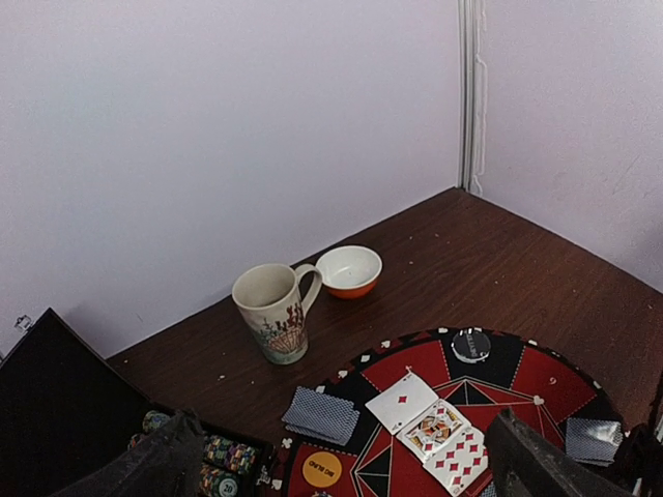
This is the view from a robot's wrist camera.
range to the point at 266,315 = 44.0 centimeters
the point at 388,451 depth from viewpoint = 38.8 centimeters
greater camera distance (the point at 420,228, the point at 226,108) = The point at 420,228
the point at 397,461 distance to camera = 37.7 centimeters
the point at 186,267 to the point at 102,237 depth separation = 11.7 centimeters
